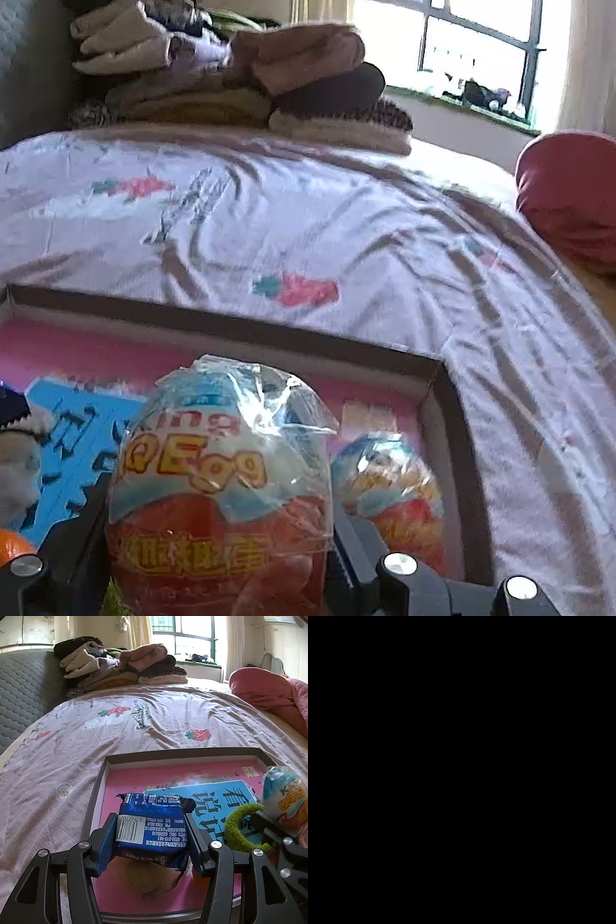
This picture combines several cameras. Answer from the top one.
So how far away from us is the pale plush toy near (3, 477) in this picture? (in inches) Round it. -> 5 inches
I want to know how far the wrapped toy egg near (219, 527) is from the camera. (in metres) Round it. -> 0.07 metres
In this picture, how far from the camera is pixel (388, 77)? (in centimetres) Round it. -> 262 centimetres
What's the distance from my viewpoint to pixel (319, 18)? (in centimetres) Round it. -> 205 centimetres
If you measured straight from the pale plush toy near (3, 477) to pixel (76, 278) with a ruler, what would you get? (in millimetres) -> 223 millimetres
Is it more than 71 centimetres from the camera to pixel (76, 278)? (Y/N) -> N
